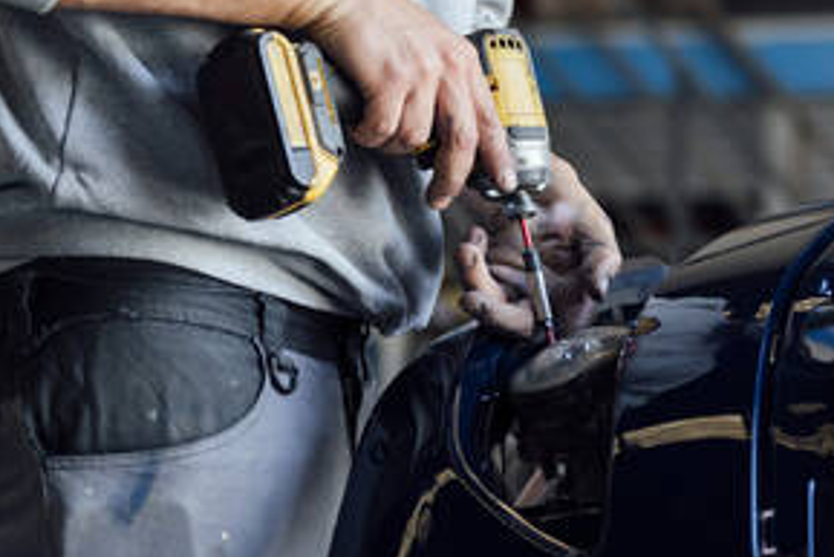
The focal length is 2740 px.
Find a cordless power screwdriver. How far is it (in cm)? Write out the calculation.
Position in the image: (313, 111)
Edges: (200, 105), (549, 157)
Size in the image = √((549 − 200)² + (157 − 105)²) = 353 px
True size ≈ 18.8 cm
Distance = focal length × true size ÷ size in the image = 2740 × 18.8 ÷ 353 = 145.9 cm
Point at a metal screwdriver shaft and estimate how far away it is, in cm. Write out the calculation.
Position in the image: (538, 281)
Edges: (523, 217), (552, 344)
Size in the image = √((552 − 523)² + (344 − 217)²) = 130 px
True size ≈ 7.5 cm
Distance = focal length × true size ÷ size in the image = 2740 × 7.5 ÷ 130 = 158.1 cm
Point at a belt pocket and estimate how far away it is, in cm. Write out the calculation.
Position in the image: (137, 388)
Edges: (21, 396), (264, 373)
Size in the image = √((264 − 21)² + (396 − 373)²) = 244 px
True size ≈ 13.0 cm
Distance = focal length × true size ÷ size in the image = 2740 × 13.0 ÷ 244 = 146.0 cm
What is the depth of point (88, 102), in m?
1.497
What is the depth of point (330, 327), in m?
1.596
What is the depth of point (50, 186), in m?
1.476
